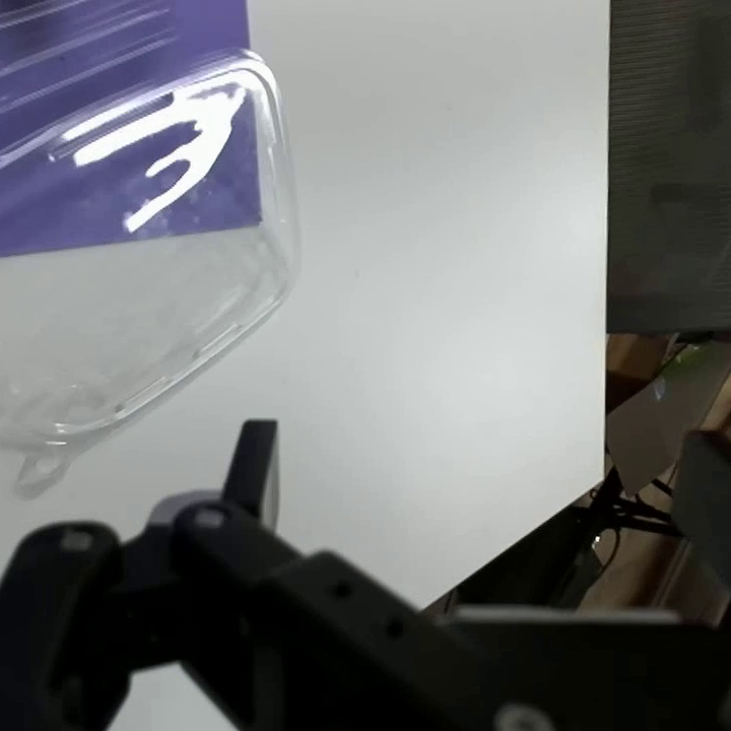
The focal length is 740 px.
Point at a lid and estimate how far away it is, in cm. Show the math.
Pixel: (132, 204)
Endpoints: (75, 113), (184, 379)
Size in the image = √((184 - 75)² + (379 - 113)²) = 287 px
Physical size ≈ 13.4 cm
Distance from the camera = focal length · physical size / size in the image = 740 · 13.4 / 287 = 34.6 cm
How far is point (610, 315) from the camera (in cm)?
67.9
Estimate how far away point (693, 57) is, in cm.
63.0
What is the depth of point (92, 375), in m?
0.350
